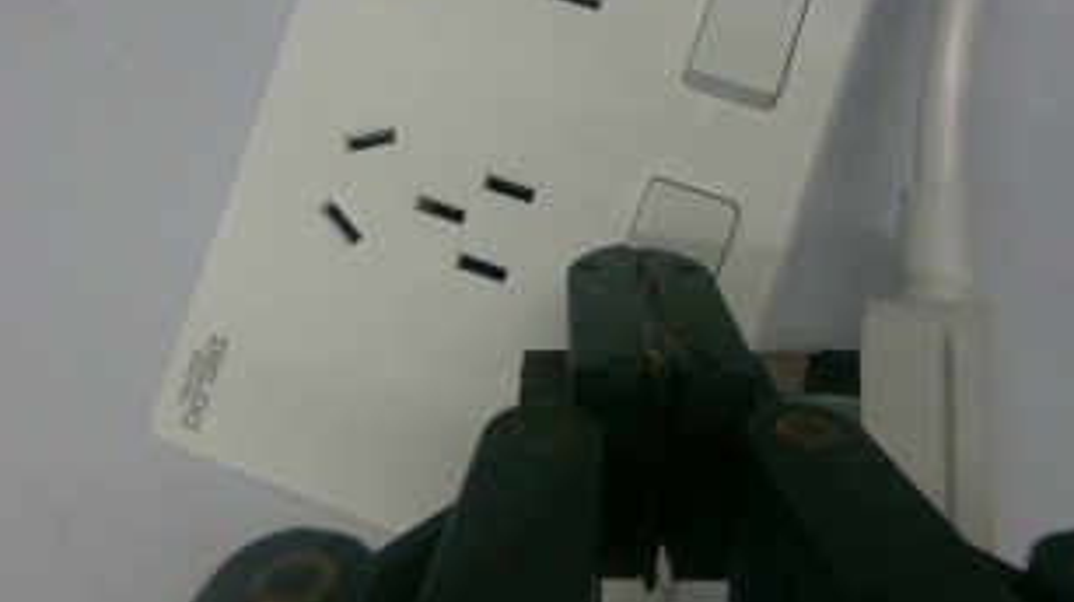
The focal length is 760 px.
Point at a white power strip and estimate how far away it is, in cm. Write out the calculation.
Location: (575, 29)
Endpoints: (279, 59), (792, 235)
Apparent span = sqrt((792 - 279)**2 + (235 - 59)**2) = 542 px
Actual span ~ 8.4 cm
Distance from the camera = focal length * actual span / apparent span = 760 * 8.4 / 542 = 11.8 cm
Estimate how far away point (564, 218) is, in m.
0.114
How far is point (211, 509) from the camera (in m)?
0.142
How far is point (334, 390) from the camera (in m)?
0.116
